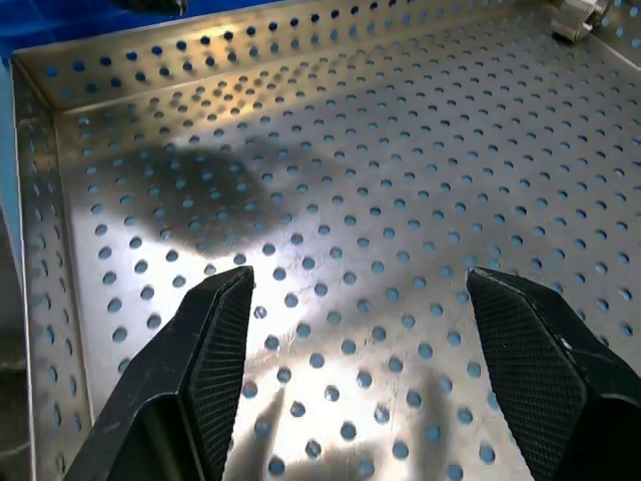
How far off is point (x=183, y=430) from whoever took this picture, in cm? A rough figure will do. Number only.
6
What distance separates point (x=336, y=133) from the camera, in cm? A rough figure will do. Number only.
24
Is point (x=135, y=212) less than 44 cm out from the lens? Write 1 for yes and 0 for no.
1
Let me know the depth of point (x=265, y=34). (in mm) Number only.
261
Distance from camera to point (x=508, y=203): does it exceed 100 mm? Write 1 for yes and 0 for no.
1
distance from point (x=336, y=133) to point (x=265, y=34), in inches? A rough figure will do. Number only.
4
